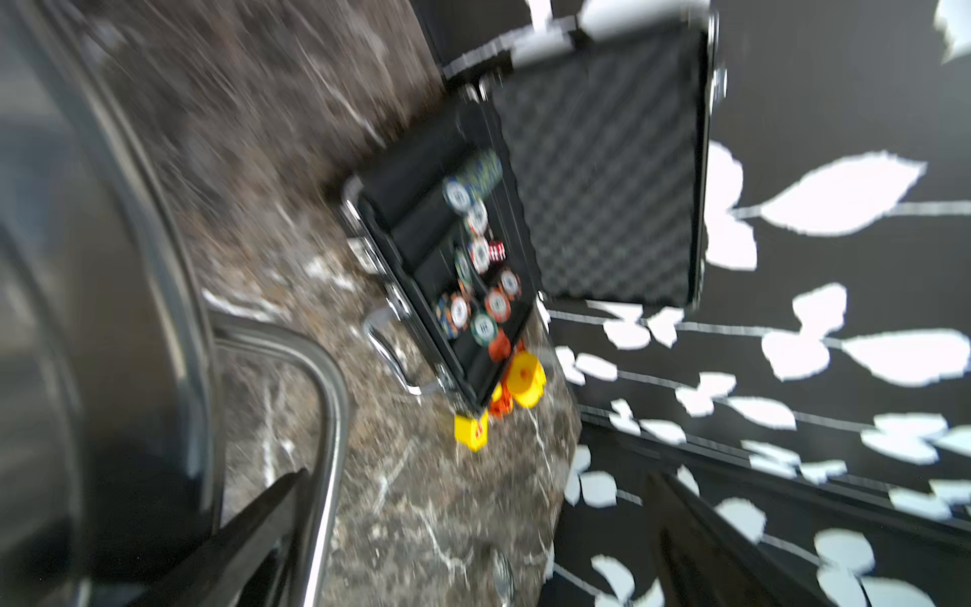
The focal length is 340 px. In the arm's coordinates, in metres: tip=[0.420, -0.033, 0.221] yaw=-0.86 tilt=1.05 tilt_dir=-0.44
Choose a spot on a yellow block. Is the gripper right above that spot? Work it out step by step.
Yellow block: at (527, 376)
Spot straight below the gripper: (187, 363)
Gap right in the image ≈ 0.350 m
Gap up in the image ≈ -0.098 m
Image right, in the arm's axes = (cos(yaw), sin(yaw)) = (cos(-0.86), sin(-0.86)) = (0.652, -0.758)
Image up, in the arm's axes = (-sin(yaw), cos(yaw)) = (0.758, 0.652)
Move = gap right × image right + gap up × image up = 0.350 × (0.652, -0.758) + (-0.098) × (0.758, 0.652) = (0.154, -0.329) m
Goal = tip + move = (0.420, -0.033) + (0.154, -0.329) = (0.574, -0.362) m
Distance to move = √(0.154² + (-0.329)²) = 0.363 m
Lined up (within 0.02 m)? 0.363 ≥ 0.02, so no
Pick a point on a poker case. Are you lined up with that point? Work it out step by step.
Poker case: at (591, 121)
Spot straight below the gripper: (187, 363)
Gap right in the image ≈ 0.288 m
Gap up in the image ≈ 0.184 m
Image right, in the arm's axes = (cos(yaw), sin(yaw)) = (cos(-0.86), sin(-0.86)) = (0.652, -0.758)
Image up, in the arm's axes = (-sin(yaw), cos(yaw)) = (0.758, 0.652)
Move = gap right × image right + gap up × image up = 0.288 × (0.652, -0.758) + 0.184 × (0.758, 0.652) = (0.327, -0.098) m
Goal = tip + move = (0.420, -0.033) + (0.327, -0.098) = (0.747, -0.131) m
Distance to move = √(0.327² + (-0.098)²) = 0.341 m
Lined up (within 0.02 m)? 0.341 ≥ 0.02, so no
